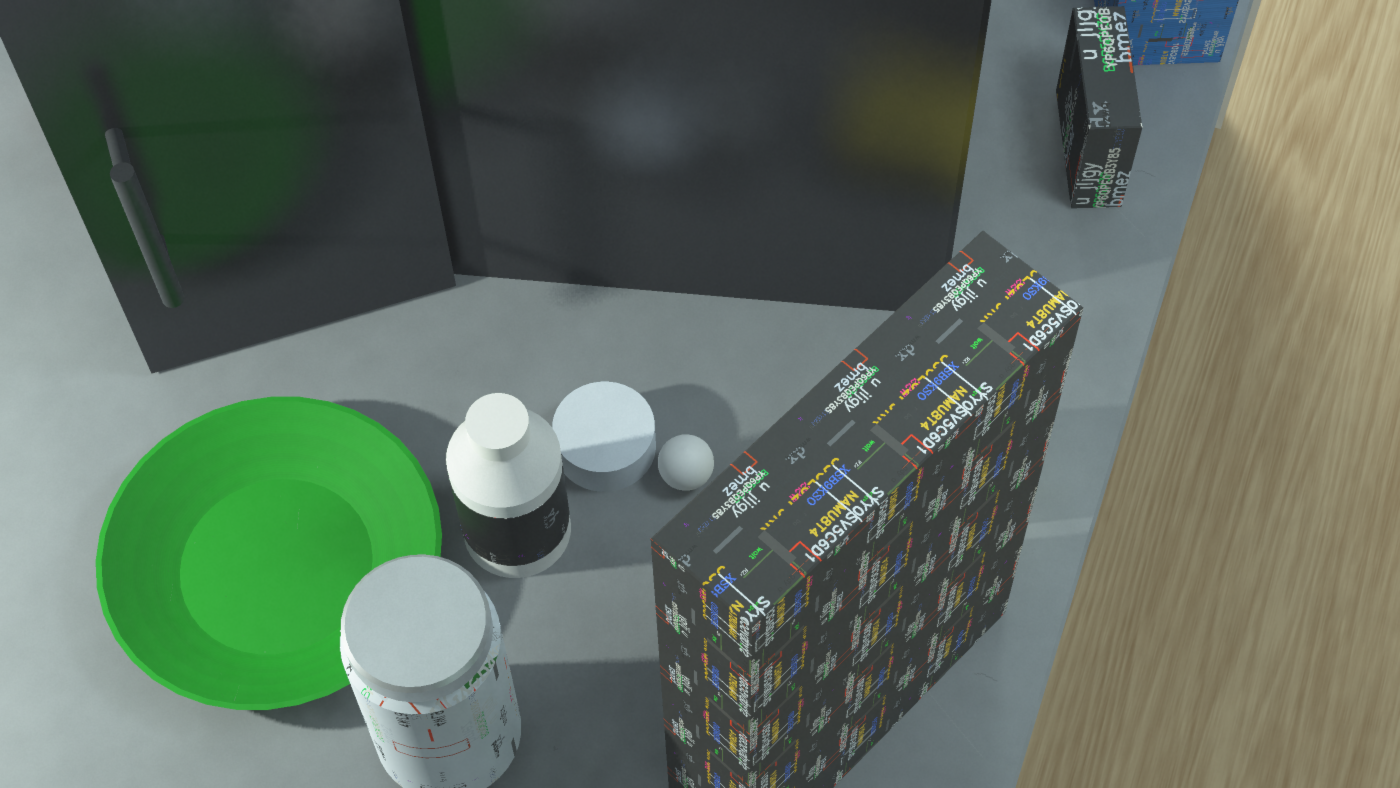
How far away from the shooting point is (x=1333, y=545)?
2024mm

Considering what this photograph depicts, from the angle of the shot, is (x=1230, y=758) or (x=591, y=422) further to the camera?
(x=1230, y=758)

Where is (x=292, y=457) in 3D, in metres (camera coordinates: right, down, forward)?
(-0.213, 0.033, 1.208)

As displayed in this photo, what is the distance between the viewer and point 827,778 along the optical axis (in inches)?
43.43

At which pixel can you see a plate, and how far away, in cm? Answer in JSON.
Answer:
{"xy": [257, 547], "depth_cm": 118.9}

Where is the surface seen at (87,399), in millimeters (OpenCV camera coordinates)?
(-327, 3, 1237)

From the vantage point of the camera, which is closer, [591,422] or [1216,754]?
[591,422]

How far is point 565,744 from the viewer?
1.140 m

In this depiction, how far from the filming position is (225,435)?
120.5 centimetres

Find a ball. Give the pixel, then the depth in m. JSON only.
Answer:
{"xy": [685, 462], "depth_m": 1.183}

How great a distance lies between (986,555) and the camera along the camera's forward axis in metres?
1.056

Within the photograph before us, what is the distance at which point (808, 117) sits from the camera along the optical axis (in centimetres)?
110.9

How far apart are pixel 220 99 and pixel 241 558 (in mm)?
251

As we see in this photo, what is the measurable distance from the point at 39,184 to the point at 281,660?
1.095 feet

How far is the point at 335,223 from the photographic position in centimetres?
117.9

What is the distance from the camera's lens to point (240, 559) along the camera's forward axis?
3.890ft

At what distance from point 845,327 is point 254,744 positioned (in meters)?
0.381

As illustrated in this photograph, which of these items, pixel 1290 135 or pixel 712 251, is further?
pixel 1290 135

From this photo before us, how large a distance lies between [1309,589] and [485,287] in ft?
3.298
